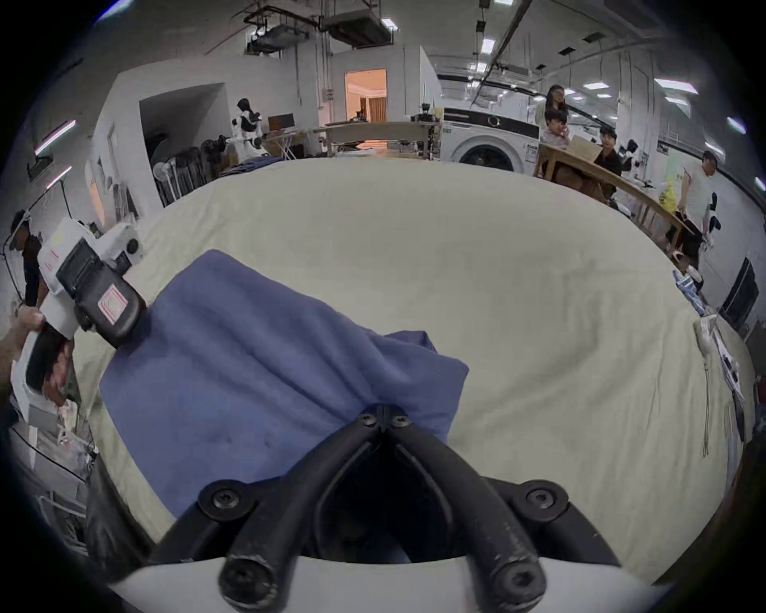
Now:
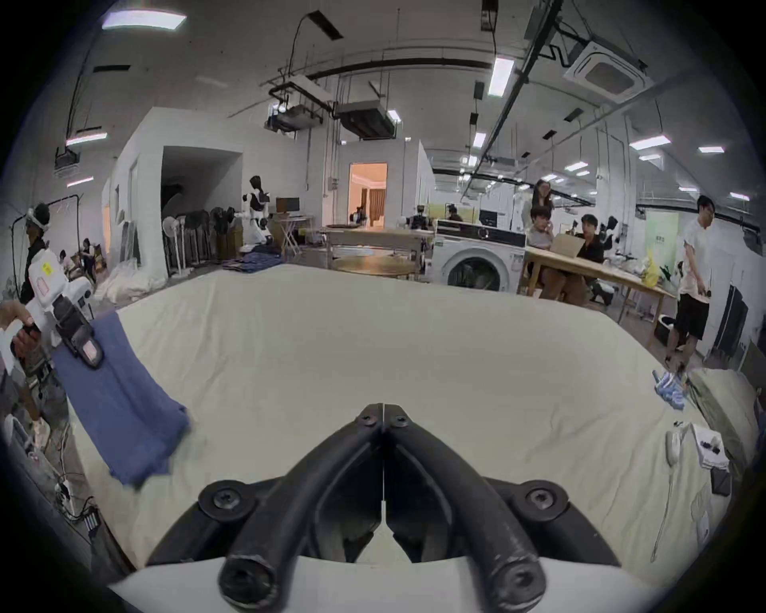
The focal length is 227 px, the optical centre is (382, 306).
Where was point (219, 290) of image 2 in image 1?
[217, 188]
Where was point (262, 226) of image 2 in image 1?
[257, 146]
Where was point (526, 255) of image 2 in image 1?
[541, 148]
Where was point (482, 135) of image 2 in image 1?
[491, 42]
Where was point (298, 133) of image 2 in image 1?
[282, 52]
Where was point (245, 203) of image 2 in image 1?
[235, 128]
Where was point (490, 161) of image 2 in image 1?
[501, 68]
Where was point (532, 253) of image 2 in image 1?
[546, 146]
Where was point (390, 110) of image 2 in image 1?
[385, 19]
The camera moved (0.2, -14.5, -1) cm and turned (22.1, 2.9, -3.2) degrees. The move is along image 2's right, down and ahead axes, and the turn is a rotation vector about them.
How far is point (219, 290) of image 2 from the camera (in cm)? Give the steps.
Match in image 1: (217, 188)
Lens distortion: too large to triangulate
Depth by eye ≈ 71.0 cm
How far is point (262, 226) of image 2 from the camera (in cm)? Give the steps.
Match in image 1: (257, 146)
Lens distortion: too large to triangulate
Depth by eye ≈ 339.3 cm
